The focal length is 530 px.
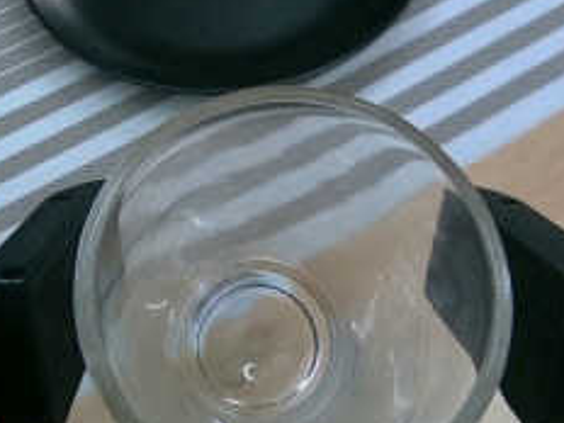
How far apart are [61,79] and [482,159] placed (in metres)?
0.210

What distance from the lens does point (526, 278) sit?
0.084m

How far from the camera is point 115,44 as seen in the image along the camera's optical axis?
0.248m

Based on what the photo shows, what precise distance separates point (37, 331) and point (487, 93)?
254mm

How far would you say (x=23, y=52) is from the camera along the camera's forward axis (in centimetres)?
26.0

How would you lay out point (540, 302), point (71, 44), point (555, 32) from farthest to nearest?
point (555, 32)
point (71, 44)
point (540, 302)

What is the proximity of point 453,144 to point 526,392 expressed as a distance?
0.626 feet

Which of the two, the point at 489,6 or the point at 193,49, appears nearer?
the point at 193,49

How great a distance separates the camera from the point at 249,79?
23.9 cm

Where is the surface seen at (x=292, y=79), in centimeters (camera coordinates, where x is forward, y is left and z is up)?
(23.5, -0.4, 5.9)

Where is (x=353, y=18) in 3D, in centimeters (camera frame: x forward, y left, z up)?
(26.1, -3.4, 9.5)

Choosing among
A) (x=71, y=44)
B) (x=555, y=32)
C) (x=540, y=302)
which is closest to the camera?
(x=540, y=302)

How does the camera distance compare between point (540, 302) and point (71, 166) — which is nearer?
point (540, 302)

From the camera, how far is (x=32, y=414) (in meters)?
0.074

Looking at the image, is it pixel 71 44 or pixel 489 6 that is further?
pixel 489 6

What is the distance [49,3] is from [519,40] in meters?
0.239

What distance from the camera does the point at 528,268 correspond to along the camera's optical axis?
0.275ft

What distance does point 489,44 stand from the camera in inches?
11.06

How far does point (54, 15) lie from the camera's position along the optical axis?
0.804ft

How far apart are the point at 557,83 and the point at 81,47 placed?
235 mm

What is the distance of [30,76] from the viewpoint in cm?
25.6

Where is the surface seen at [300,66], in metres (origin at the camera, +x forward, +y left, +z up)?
(0.240, -0.008, 0.066)

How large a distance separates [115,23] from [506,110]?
0.652 ft
